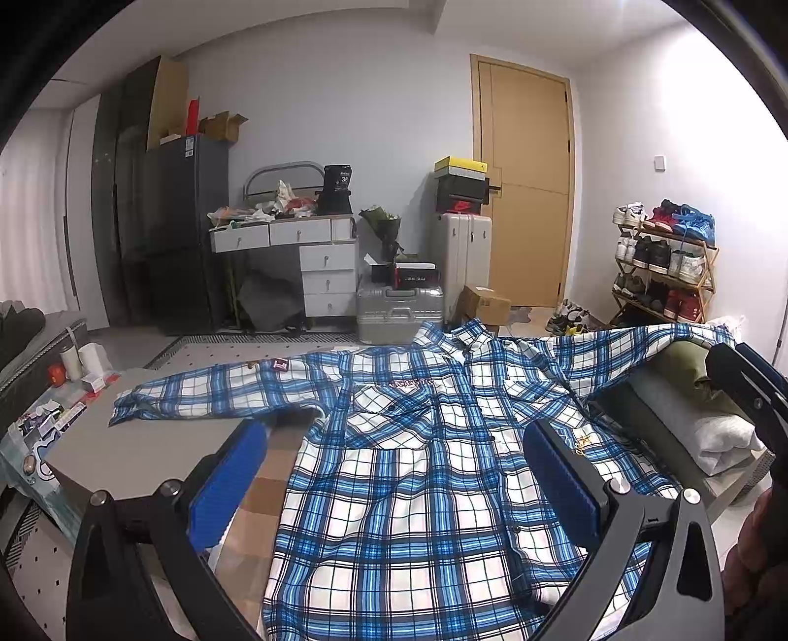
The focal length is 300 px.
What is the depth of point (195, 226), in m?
1.52
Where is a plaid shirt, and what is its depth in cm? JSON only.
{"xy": [417, 524], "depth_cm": 30.0}
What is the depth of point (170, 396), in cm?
40.8
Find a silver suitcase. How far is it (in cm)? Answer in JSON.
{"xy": [389, 314], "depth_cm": 160.5}
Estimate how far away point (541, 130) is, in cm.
180.0
